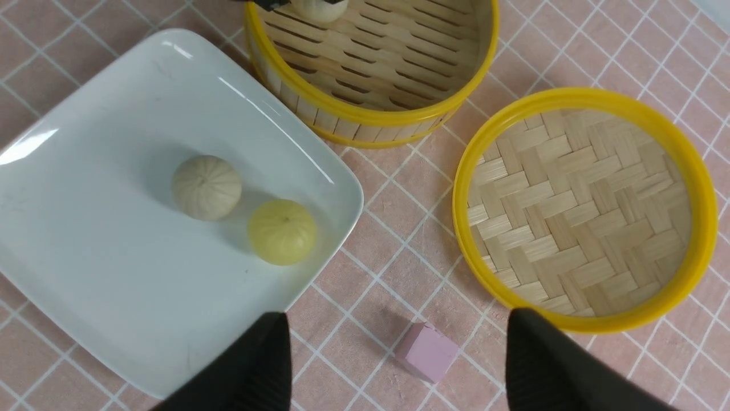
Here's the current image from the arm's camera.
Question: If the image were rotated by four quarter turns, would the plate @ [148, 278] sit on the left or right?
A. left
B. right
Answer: A

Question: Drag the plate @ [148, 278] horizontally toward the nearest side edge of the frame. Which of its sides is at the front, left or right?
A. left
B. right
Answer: A

